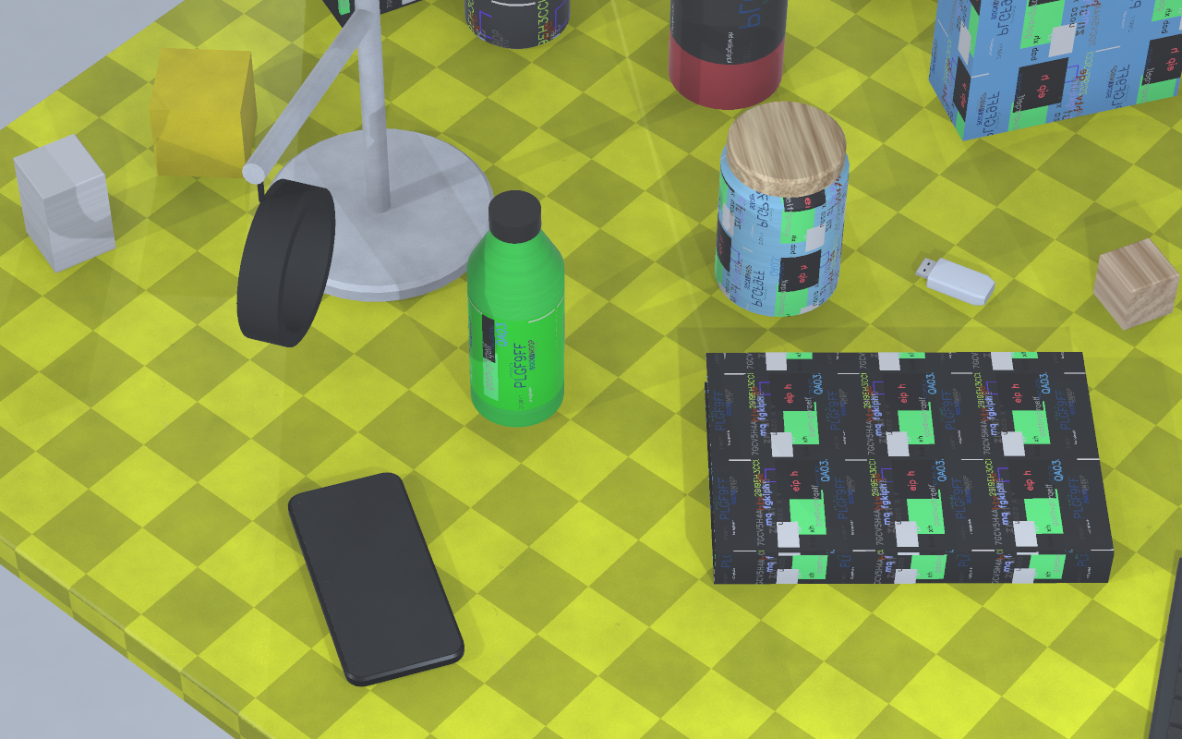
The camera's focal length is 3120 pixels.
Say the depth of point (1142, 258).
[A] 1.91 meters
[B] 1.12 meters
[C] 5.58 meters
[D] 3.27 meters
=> [A]
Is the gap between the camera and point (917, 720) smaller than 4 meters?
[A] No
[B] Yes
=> [B]
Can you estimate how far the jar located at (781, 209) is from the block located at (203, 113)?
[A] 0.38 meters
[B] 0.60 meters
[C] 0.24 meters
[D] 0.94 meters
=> [A]
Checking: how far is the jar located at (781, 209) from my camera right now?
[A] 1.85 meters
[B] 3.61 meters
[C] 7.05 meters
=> [A]
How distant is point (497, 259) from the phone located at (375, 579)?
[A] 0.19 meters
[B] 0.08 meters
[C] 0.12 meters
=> [A]
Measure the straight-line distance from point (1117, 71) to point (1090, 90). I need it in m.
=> 0.02 meters
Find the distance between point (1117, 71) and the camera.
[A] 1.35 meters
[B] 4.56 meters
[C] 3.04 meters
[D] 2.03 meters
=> [D]
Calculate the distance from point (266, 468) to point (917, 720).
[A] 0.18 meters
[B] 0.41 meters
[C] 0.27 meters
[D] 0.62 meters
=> [B]
